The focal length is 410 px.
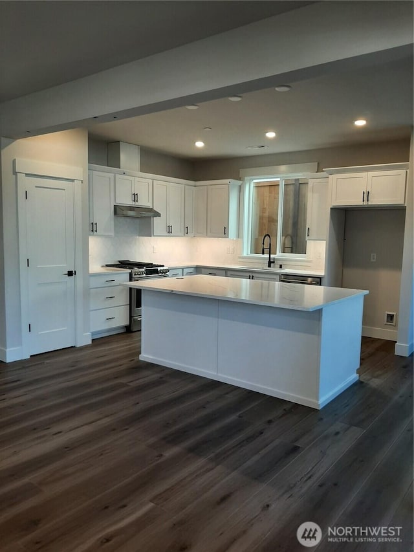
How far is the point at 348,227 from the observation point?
19.7ft

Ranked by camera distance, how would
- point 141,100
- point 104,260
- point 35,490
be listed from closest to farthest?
1. point 35,490
2. point 141,100
3. point 104,260

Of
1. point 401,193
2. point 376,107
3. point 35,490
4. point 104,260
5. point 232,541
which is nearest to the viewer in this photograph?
point 232,541

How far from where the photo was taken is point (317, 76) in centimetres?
240

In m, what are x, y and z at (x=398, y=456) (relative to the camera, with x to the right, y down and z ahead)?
(1.27, 1.19, 2.73)

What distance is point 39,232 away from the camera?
15.0ft

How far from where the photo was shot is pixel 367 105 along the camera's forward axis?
4.00 m

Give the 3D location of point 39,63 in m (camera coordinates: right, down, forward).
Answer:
(-1.27, -1.60, 3.12)

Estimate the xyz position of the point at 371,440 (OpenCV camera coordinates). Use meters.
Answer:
(1.17, 1.17, 2.94)

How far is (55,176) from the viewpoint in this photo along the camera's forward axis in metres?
4.64

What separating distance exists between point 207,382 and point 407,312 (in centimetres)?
257

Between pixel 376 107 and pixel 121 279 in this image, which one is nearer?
pixel 376 107

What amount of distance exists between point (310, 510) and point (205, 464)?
0.70m

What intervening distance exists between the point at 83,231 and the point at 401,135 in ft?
13.6

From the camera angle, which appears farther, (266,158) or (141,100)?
(266,158)

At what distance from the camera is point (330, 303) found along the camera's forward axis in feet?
10.9

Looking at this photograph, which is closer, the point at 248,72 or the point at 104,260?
the point at 248,72

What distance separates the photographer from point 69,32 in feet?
8.55

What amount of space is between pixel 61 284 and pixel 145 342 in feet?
4.03

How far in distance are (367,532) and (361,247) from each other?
14.6 ft

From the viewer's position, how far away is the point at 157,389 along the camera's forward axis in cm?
380

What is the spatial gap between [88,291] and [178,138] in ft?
7.83

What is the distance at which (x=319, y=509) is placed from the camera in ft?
7.14
